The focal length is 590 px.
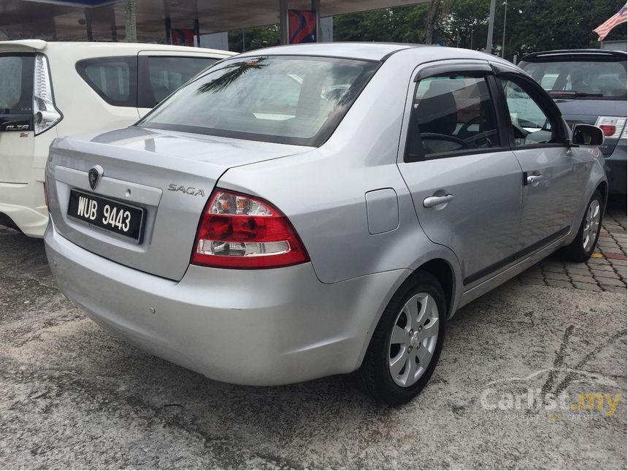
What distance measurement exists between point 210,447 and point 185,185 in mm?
1124

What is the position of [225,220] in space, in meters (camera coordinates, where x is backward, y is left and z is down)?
(-2.09, 0.32, -0.05)

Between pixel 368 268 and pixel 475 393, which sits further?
pixel 475 393

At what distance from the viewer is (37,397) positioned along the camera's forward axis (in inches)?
112

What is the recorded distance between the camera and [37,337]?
349cm

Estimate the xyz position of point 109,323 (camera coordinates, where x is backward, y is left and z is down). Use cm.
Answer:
(-251, 87, 37)

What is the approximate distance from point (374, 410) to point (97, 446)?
123 cm

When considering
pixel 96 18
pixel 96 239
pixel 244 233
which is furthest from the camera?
pixel 96 18

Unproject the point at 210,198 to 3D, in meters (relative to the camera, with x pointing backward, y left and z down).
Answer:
(-2.10, 0.37, -0.13)

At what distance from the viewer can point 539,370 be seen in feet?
10.3

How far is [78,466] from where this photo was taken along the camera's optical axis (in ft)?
7.72

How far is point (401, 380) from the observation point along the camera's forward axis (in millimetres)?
2732

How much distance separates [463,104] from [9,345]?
2908 mm

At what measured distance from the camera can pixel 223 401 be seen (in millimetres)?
2838

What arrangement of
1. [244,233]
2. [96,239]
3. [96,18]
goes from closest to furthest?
[244,233]
[96,239]
[96,18]

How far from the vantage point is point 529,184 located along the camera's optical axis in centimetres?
349

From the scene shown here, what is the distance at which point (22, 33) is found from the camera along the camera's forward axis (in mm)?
32438

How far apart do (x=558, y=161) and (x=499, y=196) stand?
979 millimetres

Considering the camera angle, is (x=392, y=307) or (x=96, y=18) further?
(x=96, y=18)

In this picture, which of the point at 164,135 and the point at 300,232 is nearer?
the point at 300,232

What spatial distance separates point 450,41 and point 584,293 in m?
55.7

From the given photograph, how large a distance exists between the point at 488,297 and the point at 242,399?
2111 millimetres

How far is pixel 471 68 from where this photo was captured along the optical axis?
3256 millimetres
